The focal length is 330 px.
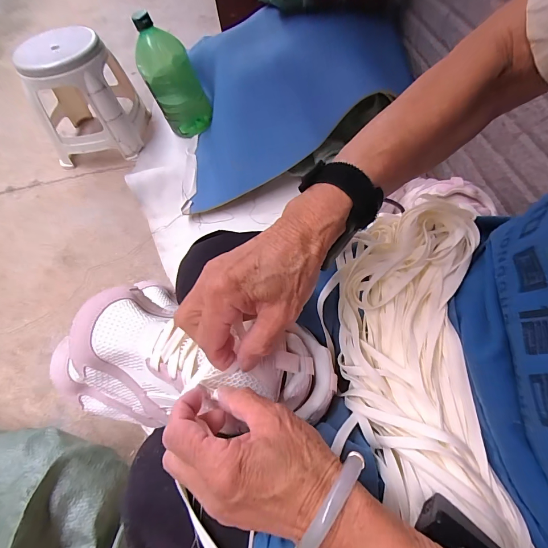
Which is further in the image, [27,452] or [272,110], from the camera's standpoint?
[272,110]

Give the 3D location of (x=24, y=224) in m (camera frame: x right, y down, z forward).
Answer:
(-0.813, -0.162, 1.067)

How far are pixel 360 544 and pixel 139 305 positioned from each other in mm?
247

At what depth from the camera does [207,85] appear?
3.936 ft

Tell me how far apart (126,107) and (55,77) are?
16.40 inches

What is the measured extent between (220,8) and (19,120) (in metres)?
0.971

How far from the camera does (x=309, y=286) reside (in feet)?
0.744

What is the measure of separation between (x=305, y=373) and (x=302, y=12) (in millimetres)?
1117

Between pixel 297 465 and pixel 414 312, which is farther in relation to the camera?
pixel 414 312

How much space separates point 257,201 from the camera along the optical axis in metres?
0.960

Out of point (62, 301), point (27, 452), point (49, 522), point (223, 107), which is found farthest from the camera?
point (223, 107)

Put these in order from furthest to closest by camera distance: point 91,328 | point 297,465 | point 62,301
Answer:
1. point 62,301
2. point 91,328
3. point 297,465

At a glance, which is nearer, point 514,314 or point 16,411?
point 514,314

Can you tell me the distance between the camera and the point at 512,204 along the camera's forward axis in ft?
2.214

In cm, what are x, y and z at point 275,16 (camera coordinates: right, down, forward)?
(0.6, -79.2, 100.0)

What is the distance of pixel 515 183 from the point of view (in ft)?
2.134

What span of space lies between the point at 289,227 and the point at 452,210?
20.5 centimetres

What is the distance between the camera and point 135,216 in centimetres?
100.0

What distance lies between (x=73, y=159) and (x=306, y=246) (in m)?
1.260

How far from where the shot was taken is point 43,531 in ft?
1.430

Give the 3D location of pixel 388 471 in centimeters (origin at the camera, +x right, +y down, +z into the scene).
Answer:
(9.0, 15.6, 25.9)

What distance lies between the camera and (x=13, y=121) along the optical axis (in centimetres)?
143.3

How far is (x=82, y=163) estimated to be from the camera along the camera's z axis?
1.178 m
